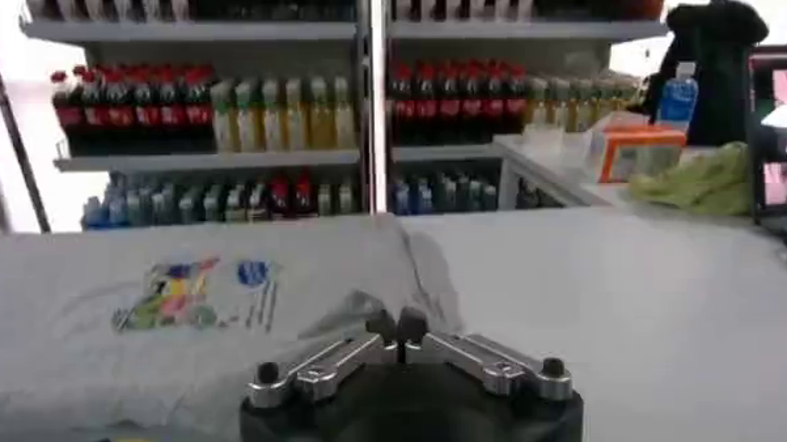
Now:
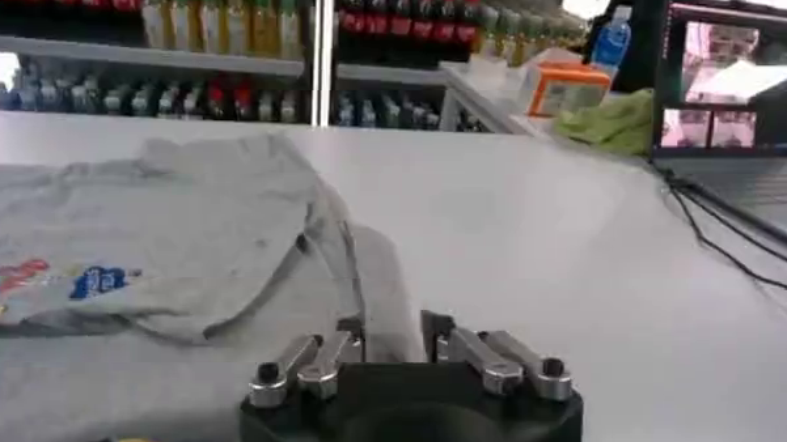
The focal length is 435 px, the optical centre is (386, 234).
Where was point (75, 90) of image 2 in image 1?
[155, 197]
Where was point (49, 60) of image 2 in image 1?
[133, 174]
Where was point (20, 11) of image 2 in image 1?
[113, 135]
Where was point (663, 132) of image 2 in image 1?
[766, 189]
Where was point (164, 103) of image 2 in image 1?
[231, 201]
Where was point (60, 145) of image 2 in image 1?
[141, 263]
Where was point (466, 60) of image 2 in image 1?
[520, 132]
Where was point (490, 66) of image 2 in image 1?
[546, 134]
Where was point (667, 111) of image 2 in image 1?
[766, 166]
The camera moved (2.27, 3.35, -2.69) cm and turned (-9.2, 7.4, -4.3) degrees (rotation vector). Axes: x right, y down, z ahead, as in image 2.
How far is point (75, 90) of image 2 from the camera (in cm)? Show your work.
Same point in image 1: (155, 197)
Lens distortion: small
Without the rotation = (155, 197) rotated by (9.2, -7.4, 4.3) degrees = (75, 97)
Disparity in y = 97 - 90 = 7 px, too small to triangulate
Depth ~ 122.9 cm
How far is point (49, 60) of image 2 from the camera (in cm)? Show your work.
Same point in image 1: (133, 174)
Lens distortion: small
Without the rotation = (133, 174) rotated by (9.2, -7.4, 4.3) degrees = (47, 67)
Disparity in y = 67 - 60 = 7 px, too small to triangulate
Depth ~ 138.2 cm
